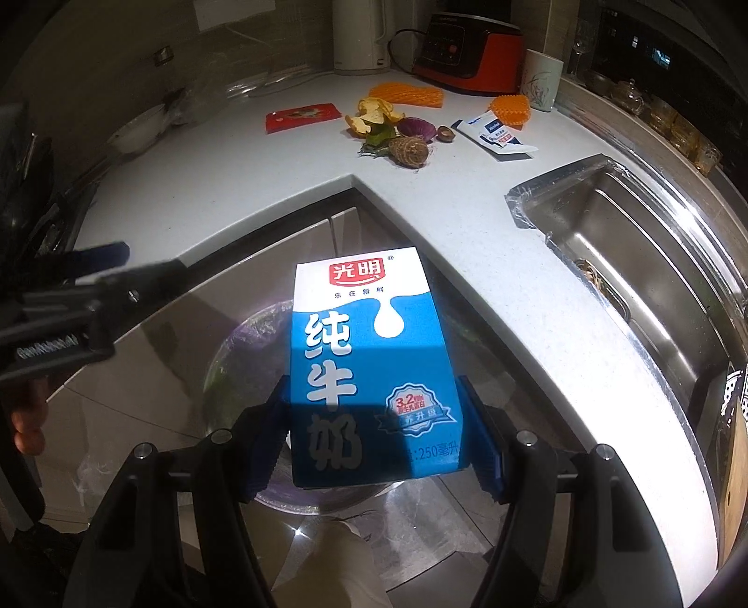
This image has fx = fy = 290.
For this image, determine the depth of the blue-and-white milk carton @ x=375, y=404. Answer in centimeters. 10.0
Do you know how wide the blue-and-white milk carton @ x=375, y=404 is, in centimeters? 6.2
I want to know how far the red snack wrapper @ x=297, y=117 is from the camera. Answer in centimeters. 37.1
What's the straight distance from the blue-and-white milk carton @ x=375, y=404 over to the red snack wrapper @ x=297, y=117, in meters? 0.447
